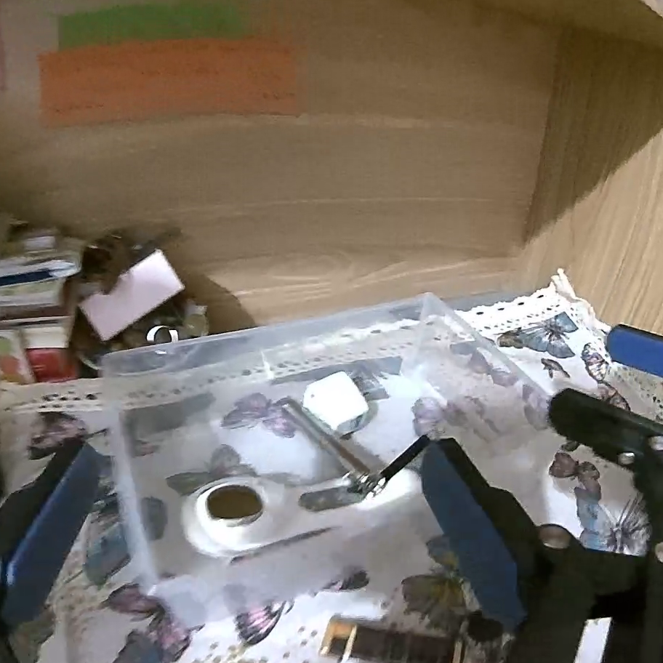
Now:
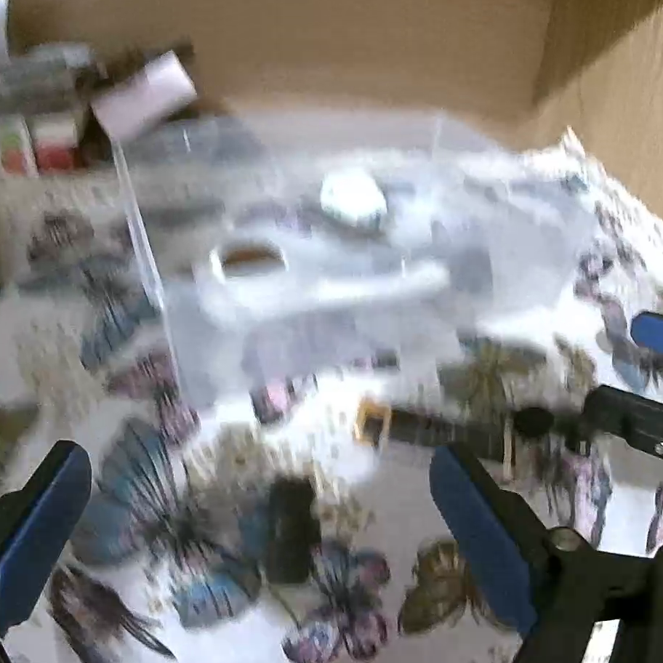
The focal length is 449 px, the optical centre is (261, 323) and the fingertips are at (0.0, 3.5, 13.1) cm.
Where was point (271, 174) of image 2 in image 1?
[259, 364]
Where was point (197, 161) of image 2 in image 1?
[186, 363]
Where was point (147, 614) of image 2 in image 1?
out of view
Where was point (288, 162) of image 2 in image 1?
[275, 351]
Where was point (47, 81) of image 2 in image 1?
[33, 295]
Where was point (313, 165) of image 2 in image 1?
[300, 350]
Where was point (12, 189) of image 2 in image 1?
[9, 392]
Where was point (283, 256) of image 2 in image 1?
[262, 494]
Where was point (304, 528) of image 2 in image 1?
out of view
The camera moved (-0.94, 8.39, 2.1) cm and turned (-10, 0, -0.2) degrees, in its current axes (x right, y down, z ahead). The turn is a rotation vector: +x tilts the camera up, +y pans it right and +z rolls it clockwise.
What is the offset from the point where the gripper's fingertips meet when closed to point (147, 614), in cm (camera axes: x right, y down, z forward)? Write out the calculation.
Match in image 1: out of view, so can't triangulate
Depth ≈ 12.9 cm
Right of the camera ≈ -4.0 cm
Down from the camera ≈ 10.2 cm
Offset = (right, down, depth) − fingertips = (-4.0, 10.2, 12.9) − (0.0, 3.5, 13.1) = (-4.0, 6.7, -0.2) cm
Between the fingers? no
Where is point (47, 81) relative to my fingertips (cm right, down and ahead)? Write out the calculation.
Match in image 1: (33, 295)
Lens distortion: too large to triangulate
Depth ≈ 21.5 cm
Right of the camera ≈ -12.6 cm
Down from the camera ≈ -14.4 cm
Offset = (right, down, depth) − fingertips = (-12.6, -14.4, 21.5) − (0.0, 3.5, 13.1) = (-12.6, -17.9, 8.4) cm
Between the fingers? no
